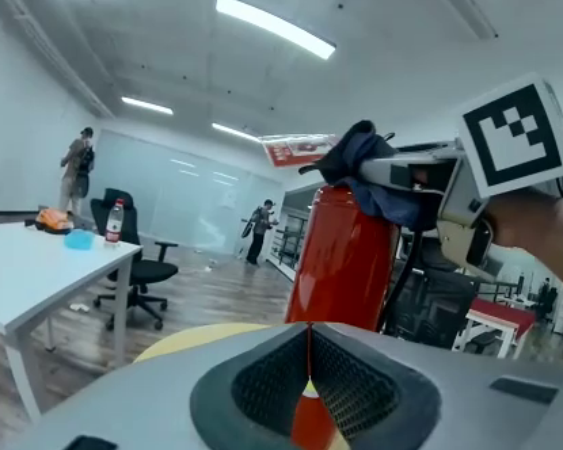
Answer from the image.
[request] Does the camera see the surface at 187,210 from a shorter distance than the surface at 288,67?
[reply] nope
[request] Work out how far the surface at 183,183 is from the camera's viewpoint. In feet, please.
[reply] 16.7 feet
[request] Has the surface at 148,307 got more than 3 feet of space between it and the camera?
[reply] yep
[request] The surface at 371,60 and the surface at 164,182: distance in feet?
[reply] 16.9 feet
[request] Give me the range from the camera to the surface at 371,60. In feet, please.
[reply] 7.5 feet
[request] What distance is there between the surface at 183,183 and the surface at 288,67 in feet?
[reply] 12.1 feet
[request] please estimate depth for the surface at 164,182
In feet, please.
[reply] 16.2 feet
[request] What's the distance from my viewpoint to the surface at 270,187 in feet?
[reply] 19.0 feet
